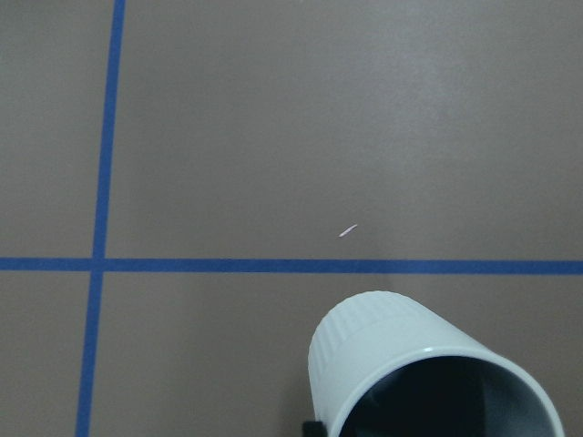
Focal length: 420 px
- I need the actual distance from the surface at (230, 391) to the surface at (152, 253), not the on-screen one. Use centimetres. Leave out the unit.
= 11.6
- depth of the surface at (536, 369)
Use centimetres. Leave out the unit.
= 28.3
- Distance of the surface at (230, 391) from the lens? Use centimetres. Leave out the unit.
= 29.5
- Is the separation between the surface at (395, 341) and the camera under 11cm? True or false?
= False.
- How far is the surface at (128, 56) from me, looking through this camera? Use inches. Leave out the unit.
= 13.8
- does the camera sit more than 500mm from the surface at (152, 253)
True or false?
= False.
